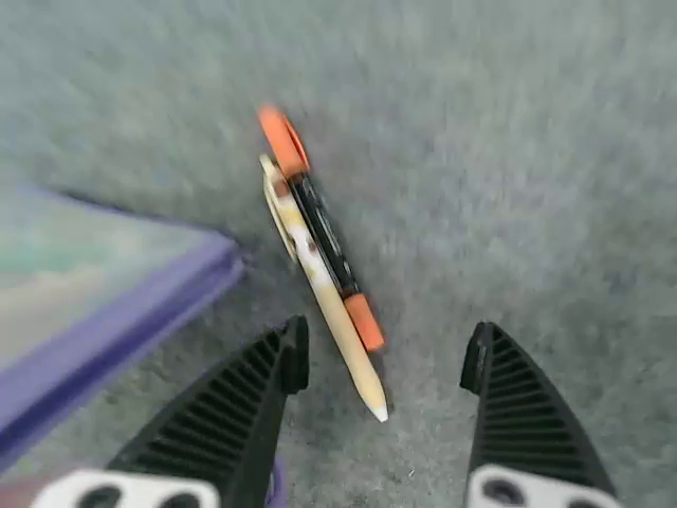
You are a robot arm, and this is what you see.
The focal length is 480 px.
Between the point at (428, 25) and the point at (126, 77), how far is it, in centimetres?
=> 18 centimetres
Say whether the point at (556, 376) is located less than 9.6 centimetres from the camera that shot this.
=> no
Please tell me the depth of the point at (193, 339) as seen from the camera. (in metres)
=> 0.23 metres
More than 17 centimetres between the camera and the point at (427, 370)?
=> yes
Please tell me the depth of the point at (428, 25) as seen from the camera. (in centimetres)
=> 28 centimetres
